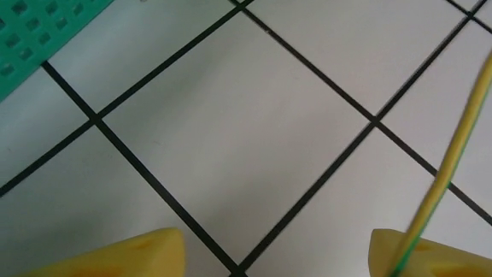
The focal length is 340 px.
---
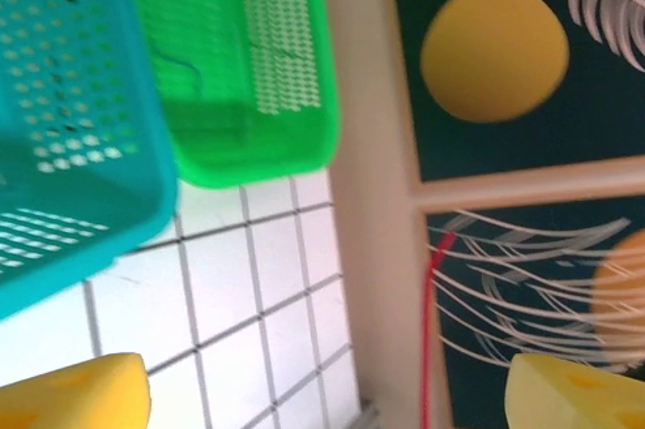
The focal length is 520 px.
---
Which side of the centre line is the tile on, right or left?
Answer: left
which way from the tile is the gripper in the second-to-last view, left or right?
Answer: left
